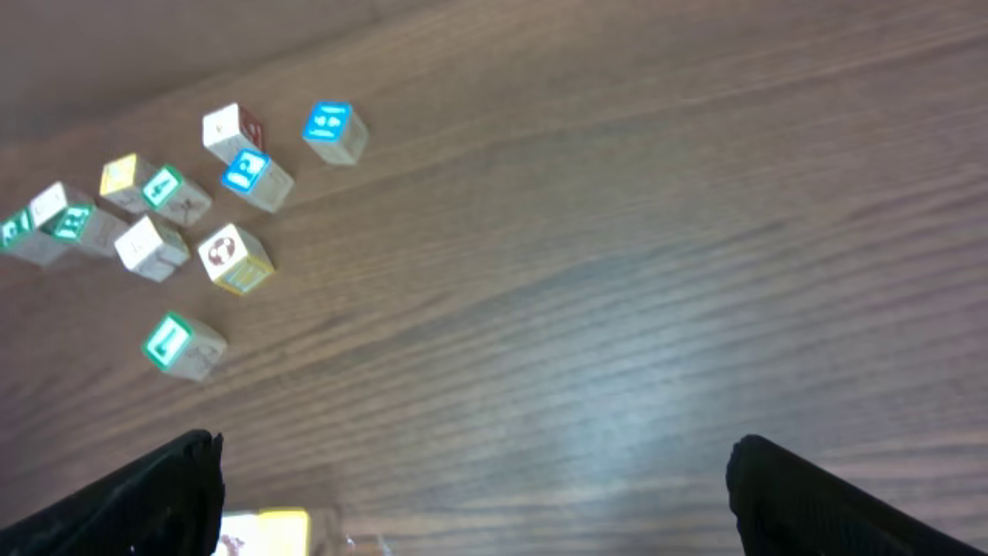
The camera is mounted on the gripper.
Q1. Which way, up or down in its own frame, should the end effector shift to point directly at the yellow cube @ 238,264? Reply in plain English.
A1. In gripper coordinates, pointing straight at the yellow cube @ 238,264 requires the gripper to move down.

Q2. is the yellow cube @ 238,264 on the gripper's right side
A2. no

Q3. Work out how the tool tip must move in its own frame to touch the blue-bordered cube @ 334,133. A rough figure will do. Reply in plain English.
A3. The fingertips will meet the blue-bordered cube @ 334,133 after a gripper-frame move of 107 mm to the left, 18 mm up and 276 mm forward.

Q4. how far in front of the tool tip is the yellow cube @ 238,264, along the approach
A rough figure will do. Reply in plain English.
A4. Only counting the approach direction, the yellow cube @ 238,264 is forward of the fingertip plane by 224 mm.

